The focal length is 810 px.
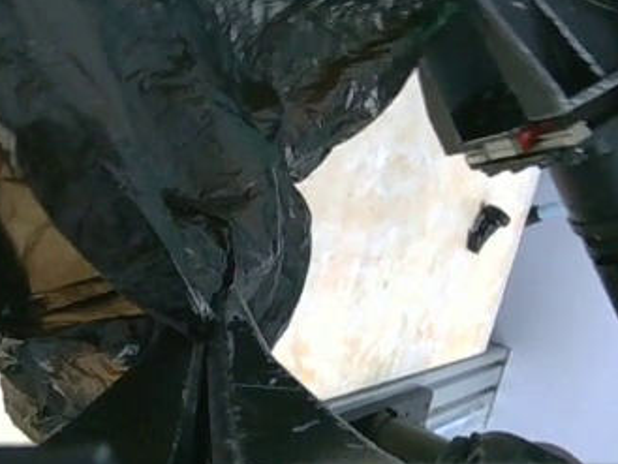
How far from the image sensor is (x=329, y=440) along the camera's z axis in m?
0.084

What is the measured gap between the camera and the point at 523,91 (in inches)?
12.99

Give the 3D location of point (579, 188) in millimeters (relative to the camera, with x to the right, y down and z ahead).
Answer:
(115, -19, 365)

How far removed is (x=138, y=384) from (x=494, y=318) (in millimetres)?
792

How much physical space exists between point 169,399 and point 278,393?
0.013 meters

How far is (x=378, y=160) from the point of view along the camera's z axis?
545mm

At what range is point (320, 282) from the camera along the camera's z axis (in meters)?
0.529

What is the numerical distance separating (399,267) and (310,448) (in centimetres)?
54.7

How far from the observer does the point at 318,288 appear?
0.528m

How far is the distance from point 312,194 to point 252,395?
15.53 inches

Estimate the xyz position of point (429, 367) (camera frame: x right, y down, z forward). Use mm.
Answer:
(104, 119, 743)

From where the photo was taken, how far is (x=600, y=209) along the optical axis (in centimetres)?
36.4

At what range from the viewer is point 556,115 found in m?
0.328

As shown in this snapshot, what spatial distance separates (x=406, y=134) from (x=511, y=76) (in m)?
0.239

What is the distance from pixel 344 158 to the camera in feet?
1.656

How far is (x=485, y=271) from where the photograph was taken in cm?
79.2

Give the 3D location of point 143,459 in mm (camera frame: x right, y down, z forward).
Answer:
(-15, 21, 75)
